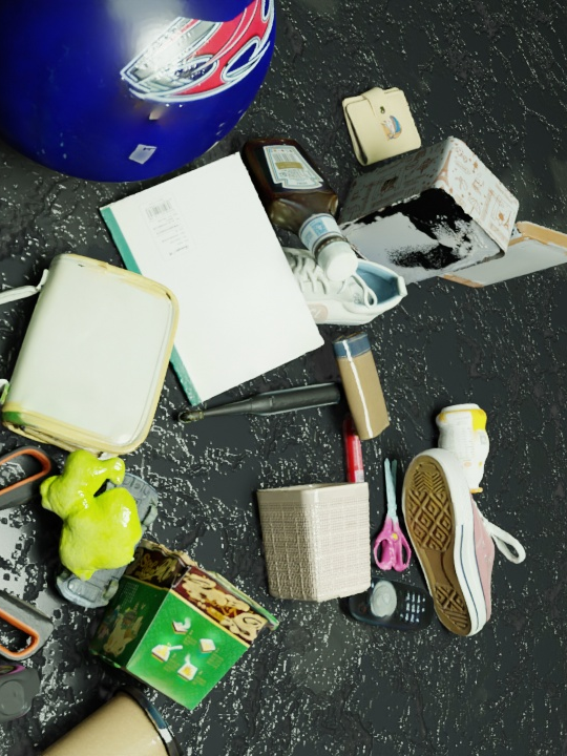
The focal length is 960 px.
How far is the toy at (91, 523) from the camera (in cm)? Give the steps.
Endpoints: (73, 451), (112, 569)
Physical span ≈ 10.4 cm
Span in pixels = sqrt((112 - 73)^2 + (569 - 451)^2) = 124 px
Depth = focal length * physical span / span in pixels = 960 * 10.4 / 124 = 80.5 cm
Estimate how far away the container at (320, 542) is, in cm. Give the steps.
Endpoints: (314, 484), (314, 602)
Physical span ≈ 12.1 cm
Span in pixels = 602 - 484 = 118 px
Depth = focal length * physical span / span in pixels = 960 * 12.1 / 118 = 98.4 cm
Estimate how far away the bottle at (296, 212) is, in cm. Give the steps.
Endpoints: (253, 139), (353, 274)
Physical span ≈ 17.3 cm
Span in pixels = sqrt((353 - 253)^2 + (274 - 139)^2) = 168 px
Depth = focal length * physical span / span in pixels = 960 * 17.3 / 168 = 98.9 cm
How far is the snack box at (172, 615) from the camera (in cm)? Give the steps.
Endpoints: (136, 549), (274, 628)
Physical span ≈ 13.9 cm
Span in pixels = sqrt((274 - 136)^2 + (628 - 549)^2) = 159 px
Depth = focal length * physical span / span in pixels = 960 * 13.9 / 159 = 83.9 cm
